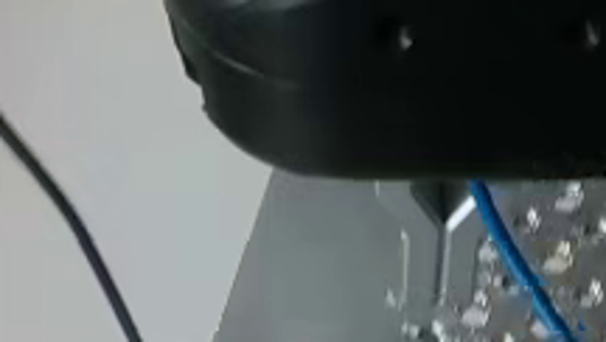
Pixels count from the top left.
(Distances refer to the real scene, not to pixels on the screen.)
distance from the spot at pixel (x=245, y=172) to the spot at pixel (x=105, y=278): 5.5 cm
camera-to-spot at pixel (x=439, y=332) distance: 23.3 cm
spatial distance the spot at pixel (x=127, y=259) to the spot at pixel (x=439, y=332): 10.3 cm
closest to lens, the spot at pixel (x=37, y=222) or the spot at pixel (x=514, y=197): the spot at pixel (x=514, y=197)
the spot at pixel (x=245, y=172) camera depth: 27.9 cm
